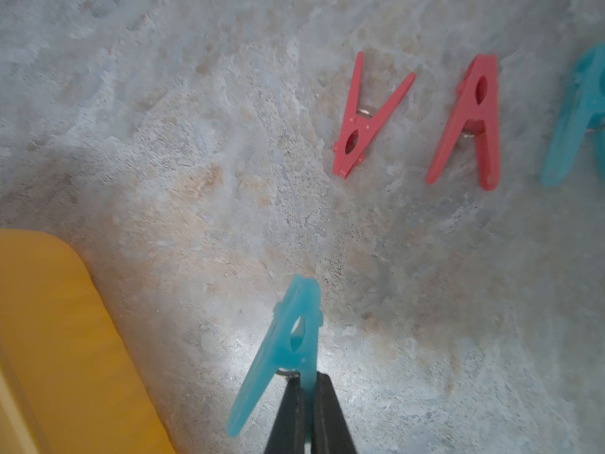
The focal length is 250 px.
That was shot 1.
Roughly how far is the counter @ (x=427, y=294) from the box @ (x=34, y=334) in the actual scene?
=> About 7.6 inches
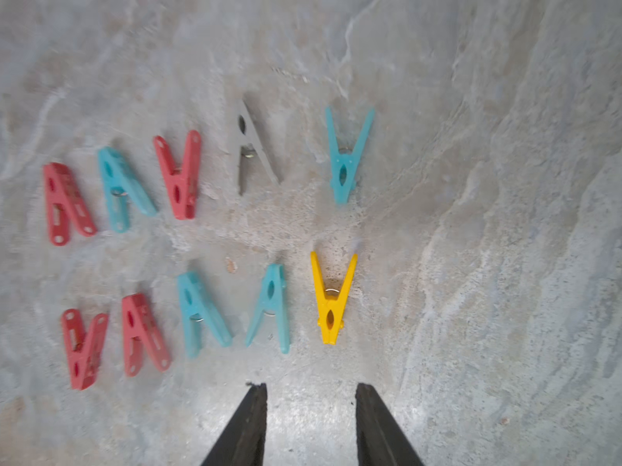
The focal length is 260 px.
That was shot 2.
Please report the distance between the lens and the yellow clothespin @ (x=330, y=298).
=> About 6.4 inches
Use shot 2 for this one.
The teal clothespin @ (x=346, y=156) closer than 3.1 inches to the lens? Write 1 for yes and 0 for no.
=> 0
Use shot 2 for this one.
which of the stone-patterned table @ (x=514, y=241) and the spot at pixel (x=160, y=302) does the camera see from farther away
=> The spot at pixel (x=160, y=302)
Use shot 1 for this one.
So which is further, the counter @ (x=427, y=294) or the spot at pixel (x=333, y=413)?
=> The counter @ (x=427, y=294)
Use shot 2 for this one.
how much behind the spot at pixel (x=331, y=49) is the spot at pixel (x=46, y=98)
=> About 1.2 inches
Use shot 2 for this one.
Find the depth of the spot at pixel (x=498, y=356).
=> About 6.2 inches
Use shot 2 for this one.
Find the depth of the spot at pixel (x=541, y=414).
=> About 6.1 inches
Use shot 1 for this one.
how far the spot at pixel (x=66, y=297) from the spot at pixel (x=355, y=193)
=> About 6.7 inches
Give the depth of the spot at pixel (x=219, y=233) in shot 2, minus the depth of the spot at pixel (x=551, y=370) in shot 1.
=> 2.5 inches
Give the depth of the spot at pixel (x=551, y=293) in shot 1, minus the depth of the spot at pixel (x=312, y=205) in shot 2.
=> -2.1 inches
